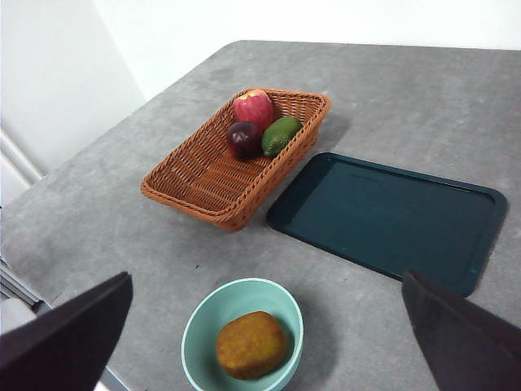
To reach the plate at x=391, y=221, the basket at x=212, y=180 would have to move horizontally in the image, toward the right.
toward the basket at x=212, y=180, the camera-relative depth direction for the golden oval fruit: farther
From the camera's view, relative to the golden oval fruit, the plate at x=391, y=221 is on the right.
